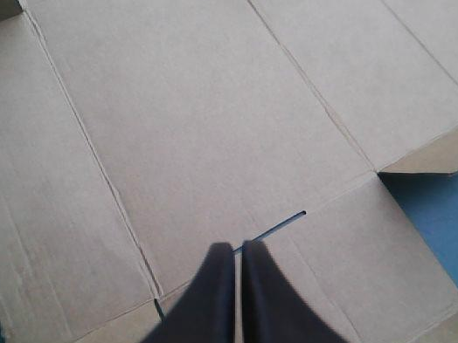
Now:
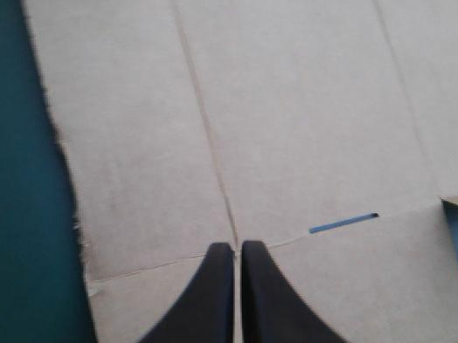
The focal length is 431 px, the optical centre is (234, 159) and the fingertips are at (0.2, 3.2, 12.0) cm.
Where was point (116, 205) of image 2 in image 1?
[30, 290]
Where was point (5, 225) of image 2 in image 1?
out of view
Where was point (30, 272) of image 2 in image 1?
out of view
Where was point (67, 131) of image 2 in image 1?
out of view
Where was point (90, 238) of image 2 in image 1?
[10, 329]
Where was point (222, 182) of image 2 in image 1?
[132, 235]
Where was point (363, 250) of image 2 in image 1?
[298, 253]
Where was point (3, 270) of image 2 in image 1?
out of view
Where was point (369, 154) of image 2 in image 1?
[281, 155]
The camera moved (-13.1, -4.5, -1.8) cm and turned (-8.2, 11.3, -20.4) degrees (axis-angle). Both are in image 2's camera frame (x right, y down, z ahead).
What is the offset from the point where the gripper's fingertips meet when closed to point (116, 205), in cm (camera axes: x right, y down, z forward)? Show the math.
Same point in image 1: (30, 290)
Lens distortion: small
With the camera's turn undone = (30, 290) rotated by (8.2, -11.3, 20.4) degrees = (-106, 136)
Disparity in x = -106 - 116 = -222 px
Pixels from centre = -106 - 234 = -340 px
Depth = (focal length · move right - pixels from centre · move ahead) / disparity = (431 · (-13.1) - (-340) · (-1.8)) / (-222) = (-5646.1 - 612) / (-222) = -6258.1 / (-222) = 28.2 cm
Right of the camera ≈ -7.6 cm
Down from the camera ≈ 2.9 cm
Offset = (right, down, depth) - fingertips = (-7.6, 2.9, 28.2) - (0.2, 3.2, 12.0) = (-7.8, -0.3, 16.2) cm
Is that point where the fingertips would close? no
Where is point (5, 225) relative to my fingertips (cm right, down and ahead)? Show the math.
Same point in image 1: out of view, so can't triangulate
Estimated depth ≈ 26.0 cm
Right of the camera ≈ -13.6 cm
Down from the camera ≈ 3.9 cm
Offset = (right, down, depth) - fingertips = (-13.6, 3.9, 26.0) - (0.2, 3.2, 12.0) = (-13.8, 0.7, 14.0) cm
Is that point where the fingertips would close? no
